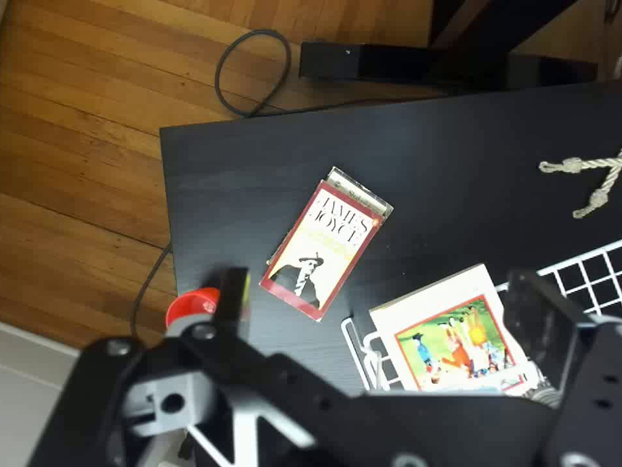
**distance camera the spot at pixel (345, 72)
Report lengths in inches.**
40.4

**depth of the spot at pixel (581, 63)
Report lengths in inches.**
39.6

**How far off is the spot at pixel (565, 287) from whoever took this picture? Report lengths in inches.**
28.5

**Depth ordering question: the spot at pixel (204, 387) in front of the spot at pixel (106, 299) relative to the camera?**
yes

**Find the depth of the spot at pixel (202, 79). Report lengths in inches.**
45.2

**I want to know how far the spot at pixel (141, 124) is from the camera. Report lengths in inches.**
45.6

